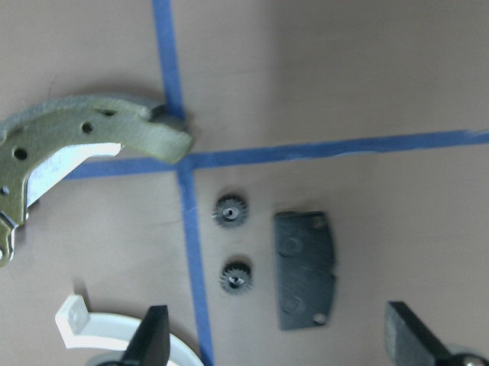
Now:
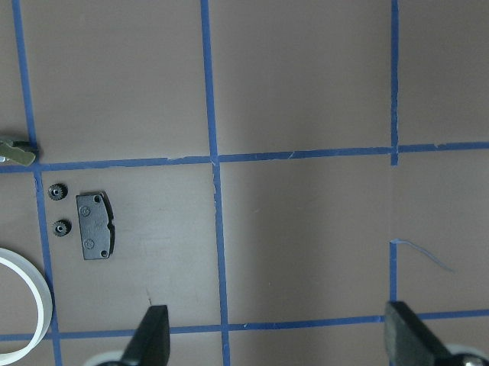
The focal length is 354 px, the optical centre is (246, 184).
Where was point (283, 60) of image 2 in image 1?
out of view
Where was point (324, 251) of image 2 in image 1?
out of view
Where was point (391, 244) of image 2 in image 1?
out of view
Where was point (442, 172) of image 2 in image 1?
out of view
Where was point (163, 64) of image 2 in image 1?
out of view
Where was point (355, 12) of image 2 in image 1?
out of view
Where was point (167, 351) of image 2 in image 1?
on the gripper
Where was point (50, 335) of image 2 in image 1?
out of view
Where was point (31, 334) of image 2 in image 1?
out of view
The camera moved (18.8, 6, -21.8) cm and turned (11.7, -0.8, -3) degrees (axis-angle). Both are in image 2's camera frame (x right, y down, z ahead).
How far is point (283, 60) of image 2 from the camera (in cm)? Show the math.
Same point in image 1: out of view, so can't triangulate
Depth ≈ 46.6 cm
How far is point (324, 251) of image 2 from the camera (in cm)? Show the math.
Same point in image 1: out of view, so can't triangulate
Depth ≈ 49.5 cm
